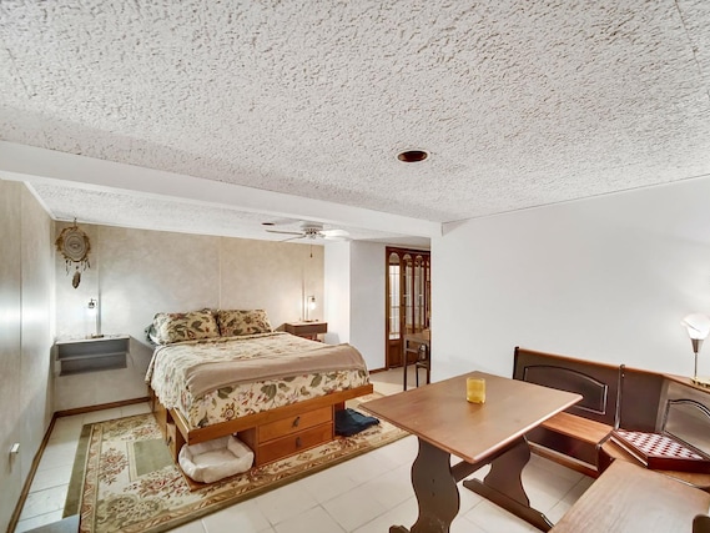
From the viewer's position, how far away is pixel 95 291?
4.14m

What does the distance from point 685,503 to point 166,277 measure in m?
5.23

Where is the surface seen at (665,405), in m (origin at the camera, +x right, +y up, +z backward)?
(2.13, -0.95, -2.14)

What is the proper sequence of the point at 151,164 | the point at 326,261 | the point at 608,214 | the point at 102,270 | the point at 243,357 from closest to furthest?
the point at 151,164 → the point at 608,214 → the point at 243,357 → the point at 102,270 → the point at 326,261

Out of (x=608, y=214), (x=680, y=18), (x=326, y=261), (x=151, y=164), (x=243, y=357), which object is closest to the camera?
(x=680, y=18)

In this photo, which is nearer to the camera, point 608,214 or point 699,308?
point 699,308

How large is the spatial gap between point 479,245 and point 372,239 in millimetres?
1984

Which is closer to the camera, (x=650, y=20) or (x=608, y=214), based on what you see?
(x=650, y=20)

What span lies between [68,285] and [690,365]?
236 inches

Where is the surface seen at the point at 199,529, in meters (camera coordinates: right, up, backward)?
(-0.96, -1.64, -2.08)

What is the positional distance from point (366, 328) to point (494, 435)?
13.1 ft

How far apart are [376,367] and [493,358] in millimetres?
2629

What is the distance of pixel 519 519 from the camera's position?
6.80 feet

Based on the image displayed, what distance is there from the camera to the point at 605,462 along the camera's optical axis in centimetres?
209

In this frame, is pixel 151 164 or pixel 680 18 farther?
pixel 151 164

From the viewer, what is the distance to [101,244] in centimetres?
421

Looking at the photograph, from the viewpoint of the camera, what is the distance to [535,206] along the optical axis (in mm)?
3013

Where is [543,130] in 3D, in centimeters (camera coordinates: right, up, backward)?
(88, 63, -149)

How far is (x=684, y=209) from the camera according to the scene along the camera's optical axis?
86.5 inches

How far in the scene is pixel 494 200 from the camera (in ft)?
9.23

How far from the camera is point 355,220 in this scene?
3.13m

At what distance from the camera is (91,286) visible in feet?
13.6

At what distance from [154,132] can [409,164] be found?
1336 millimetres
